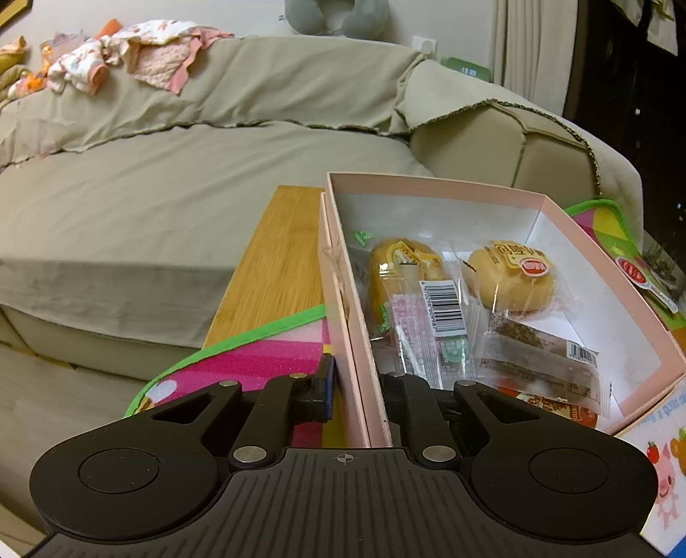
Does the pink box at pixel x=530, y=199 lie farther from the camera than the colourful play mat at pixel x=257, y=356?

Yes.

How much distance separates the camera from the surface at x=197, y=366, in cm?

That's 16.4 cm.

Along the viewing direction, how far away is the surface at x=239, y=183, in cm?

Roughly 49.3 cm from the viewpoint.

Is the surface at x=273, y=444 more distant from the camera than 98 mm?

No.

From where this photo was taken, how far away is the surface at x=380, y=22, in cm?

It's 72.9 cm away.

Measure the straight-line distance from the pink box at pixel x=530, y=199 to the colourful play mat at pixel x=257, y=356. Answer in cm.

Somewhere around 22.9 cm.

